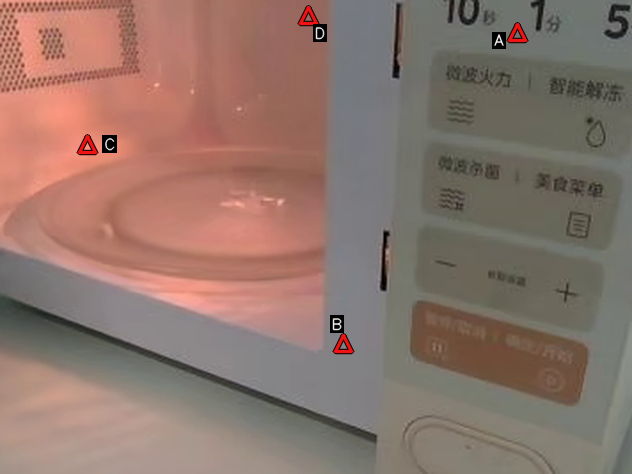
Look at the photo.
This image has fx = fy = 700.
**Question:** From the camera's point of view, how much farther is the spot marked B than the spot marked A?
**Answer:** around 8.7 cm

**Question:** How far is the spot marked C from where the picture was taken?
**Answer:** around 55.8 cm

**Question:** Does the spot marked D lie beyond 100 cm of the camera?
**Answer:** no

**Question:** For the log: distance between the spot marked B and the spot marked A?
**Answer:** around 13.8 cm

